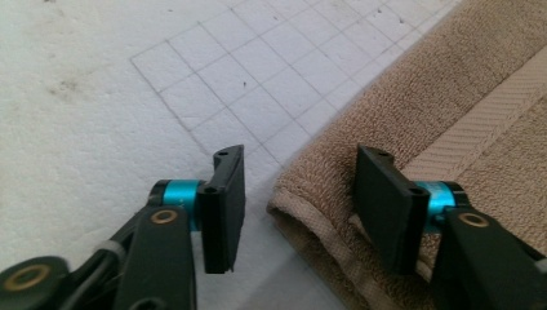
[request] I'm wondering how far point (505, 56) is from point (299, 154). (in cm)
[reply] 12.6 cm.
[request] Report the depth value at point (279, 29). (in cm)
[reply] 14.7 cm.
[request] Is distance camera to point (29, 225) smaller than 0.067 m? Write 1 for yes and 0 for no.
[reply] 0
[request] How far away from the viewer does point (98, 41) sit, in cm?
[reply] 13.0 cm.
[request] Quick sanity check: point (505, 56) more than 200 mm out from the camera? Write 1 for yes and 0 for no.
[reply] 0
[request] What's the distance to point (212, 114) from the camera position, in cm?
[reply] 12.2 cm.
